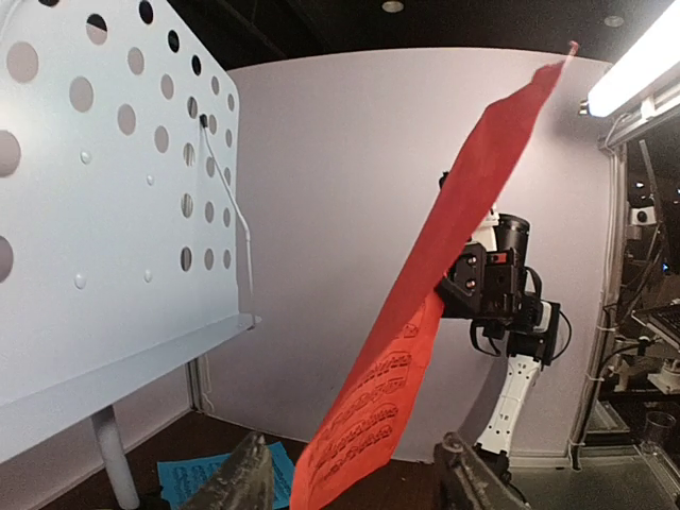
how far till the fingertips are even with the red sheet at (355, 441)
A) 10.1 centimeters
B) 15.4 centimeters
A
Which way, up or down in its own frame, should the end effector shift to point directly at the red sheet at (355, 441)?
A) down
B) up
A
